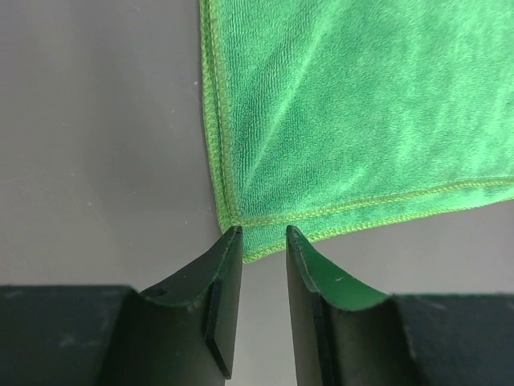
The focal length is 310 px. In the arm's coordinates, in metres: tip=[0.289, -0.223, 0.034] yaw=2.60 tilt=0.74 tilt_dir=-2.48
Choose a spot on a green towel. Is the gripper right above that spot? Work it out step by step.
Green towel: pixel (357, 114)
Where the gripper would land: (253, 224)
Offset right in the image: about 0.056 m
Offset up in the image: about 0.056 m
Image right, in the arm's axes = (cos(yaw), sin(yaw)) = (cos(2.60), sin(2.60)) = (-0.857, 0.516)
Image up, in the arm's axes = (-sin(yaw), cos(yaw)) = (-0.516, -0.857)
Move = offset right * image right + offset up * image up = 0.056 * (-0.857, 0.516) + 0.056 * (-0.516, -0.857) = (-0.077, -0.019) m
Target = tip + move = (0.289, -0.223) + (-0.077, -0.019) = (0.212, -0.242) m
Length of the move = sqrt((-0.077)^2 + (-0.019)^2) = 0.079 m
Lined up (within 0.02 m)? 0.079 >= 0.02, so no
